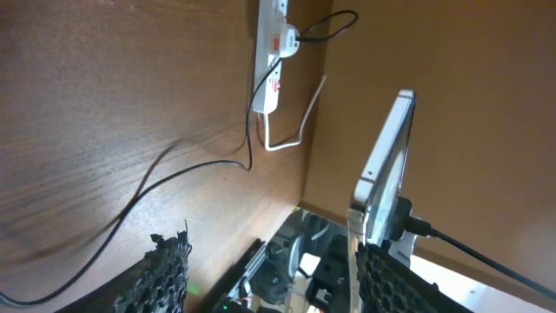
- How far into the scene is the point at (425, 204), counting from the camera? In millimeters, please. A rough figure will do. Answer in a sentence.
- The estimated depth of the point at (425, 204) from the camera is 796 millimeters.
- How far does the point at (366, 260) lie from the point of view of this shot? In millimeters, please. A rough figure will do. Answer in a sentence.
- The range from the camera to the point at (366, 260) is 96 millimeters.
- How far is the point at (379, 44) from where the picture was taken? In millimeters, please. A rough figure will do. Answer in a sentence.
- From the viewpoint of this photo, the point at (379, 44) is 744 millimeters away.
